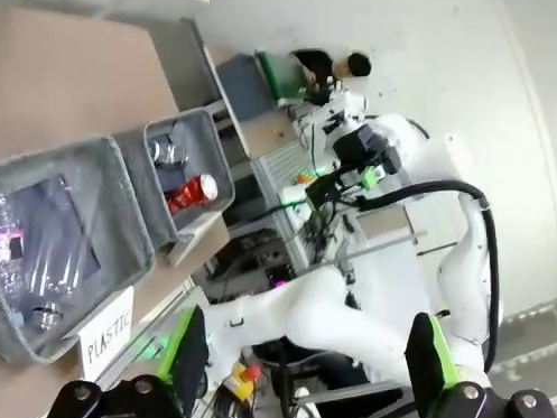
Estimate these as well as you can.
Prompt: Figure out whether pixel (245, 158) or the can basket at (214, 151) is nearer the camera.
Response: Pretty sure it's the can basket at (214, 151).

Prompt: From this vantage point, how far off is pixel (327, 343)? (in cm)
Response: It's roughly 76.1 centimetres from the lens.

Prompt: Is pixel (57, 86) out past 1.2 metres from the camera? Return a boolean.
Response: false

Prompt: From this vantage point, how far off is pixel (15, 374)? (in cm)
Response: About 39.7 centimetres.

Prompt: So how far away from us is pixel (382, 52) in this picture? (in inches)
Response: That's 114.3 inches.

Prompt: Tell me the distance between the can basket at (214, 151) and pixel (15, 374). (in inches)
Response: Best guess: 25.1 inches.

